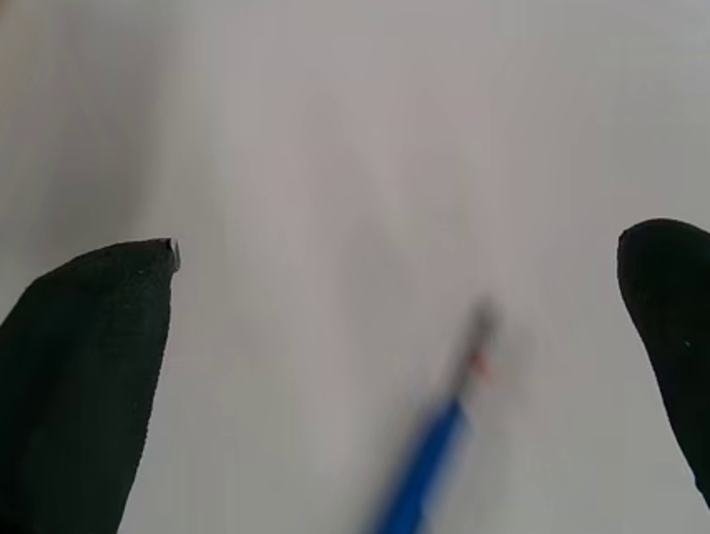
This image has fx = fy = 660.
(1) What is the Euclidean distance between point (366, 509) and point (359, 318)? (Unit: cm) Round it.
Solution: 6 centimetres.
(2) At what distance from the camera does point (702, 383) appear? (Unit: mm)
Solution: 79 millimetres.
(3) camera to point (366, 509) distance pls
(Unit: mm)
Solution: 170 millimetres.
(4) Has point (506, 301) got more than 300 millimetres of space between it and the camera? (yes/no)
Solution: No.
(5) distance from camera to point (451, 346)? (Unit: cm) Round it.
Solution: 19 centimetres.
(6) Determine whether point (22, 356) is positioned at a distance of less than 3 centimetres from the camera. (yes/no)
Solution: No.
